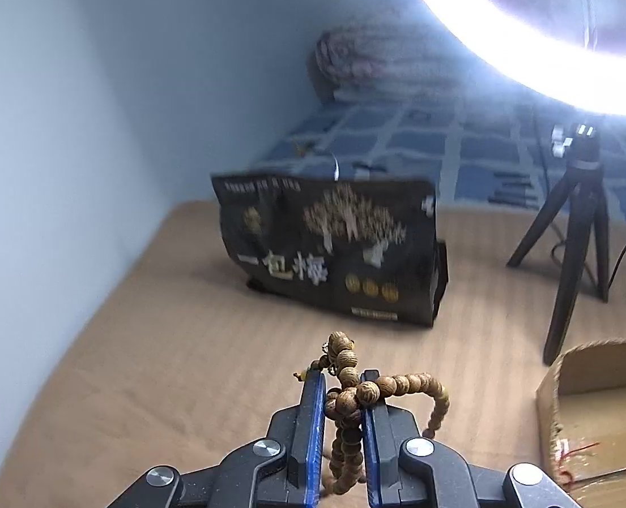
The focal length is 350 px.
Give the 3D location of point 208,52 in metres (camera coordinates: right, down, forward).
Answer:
(-0.226, -0.428, 0.626)

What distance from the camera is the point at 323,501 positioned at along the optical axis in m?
0.213

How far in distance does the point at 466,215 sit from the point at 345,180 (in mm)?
238

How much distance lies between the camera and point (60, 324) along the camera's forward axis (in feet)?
1.393

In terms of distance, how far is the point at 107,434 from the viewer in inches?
11.76

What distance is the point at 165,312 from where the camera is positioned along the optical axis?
0.427 meters

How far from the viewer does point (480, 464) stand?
202 millimetres

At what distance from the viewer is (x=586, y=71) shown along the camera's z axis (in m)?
0.152

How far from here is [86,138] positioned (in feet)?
1.440

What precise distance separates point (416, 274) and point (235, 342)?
0.664 feet

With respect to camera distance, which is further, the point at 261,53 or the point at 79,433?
the point at 261,53

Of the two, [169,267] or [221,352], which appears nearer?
[221,352]

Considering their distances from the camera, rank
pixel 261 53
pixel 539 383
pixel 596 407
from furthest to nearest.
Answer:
pixel 261 53 → pixel 539 383 → pixel 596 407

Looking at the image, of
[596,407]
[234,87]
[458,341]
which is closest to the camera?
[596,407]

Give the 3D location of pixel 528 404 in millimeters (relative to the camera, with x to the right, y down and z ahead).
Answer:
(176, 120, 226)

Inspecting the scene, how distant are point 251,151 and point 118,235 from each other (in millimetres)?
395

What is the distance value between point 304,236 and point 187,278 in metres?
0.223

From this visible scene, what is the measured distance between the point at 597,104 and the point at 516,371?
228mm

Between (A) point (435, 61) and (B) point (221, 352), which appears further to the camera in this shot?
(A) point (435, 61)

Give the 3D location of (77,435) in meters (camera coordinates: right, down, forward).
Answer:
(-0.287, 0.203, 0.303)

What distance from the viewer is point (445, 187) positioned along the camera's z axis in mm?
518

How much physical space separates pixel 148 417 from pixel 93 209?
34.0 cm

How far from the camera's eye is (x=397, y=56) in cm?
85.4
